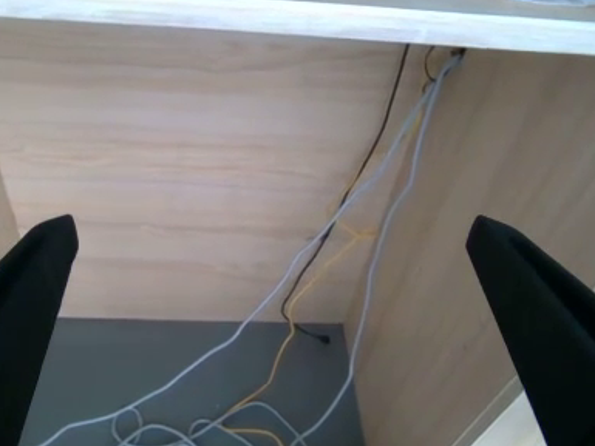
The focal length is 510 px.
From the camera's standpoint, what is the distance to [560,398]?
9.4 cm

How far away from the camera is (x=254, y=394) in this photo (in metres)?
1.21

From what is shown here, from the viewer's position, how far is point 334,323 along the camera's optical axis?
4.523 feet

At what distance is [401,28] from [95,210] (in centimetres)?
91.7

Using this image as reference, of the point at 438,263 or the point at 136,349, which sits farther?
the point at 136,349

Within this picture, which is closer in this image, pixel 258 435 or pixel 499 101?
pixel 499 101

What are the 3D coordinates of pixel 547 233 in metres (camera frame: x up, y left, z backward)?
(-0.015, -0.297, -0.641)

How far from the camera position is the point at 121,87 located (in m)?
0.86

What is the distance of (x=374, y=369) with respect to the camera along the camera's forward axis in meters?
1.13

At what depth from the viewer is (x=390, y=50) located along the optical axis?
0.89 meters

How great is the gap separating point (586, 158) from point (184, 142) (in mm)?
638

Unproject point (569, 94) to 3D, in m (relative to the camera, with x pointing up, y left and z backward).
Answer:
(0.145, -0.309, -0.625)

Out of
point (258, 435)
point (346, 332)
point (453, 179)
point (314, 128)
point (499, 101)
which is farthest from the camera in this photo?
point (346, 332)

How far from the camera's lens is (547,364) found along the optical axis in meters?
0.10

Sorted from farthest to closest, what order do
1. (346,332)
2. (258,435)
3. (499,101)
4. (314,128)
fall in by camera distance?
1. (346,332)
2. (258,435)
3. (314,128)
4. (499,101)

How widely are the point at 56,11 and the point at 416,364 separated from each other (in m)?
0.87

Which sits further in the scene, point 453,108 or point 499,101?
point 453,108

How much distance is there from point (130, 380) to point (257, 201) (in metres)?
0.55

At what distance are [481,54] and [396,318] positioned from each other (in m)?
0.51

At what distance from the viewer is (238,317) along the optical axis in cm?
133.2

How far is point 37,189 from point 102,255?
0.720 ft

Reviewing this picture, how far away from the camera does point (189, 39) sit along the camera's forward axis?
83.0 cm

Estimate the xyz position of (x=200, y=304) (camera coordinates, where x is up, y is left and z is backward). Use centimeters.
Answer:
(-21.4, 24.7, -128.2)
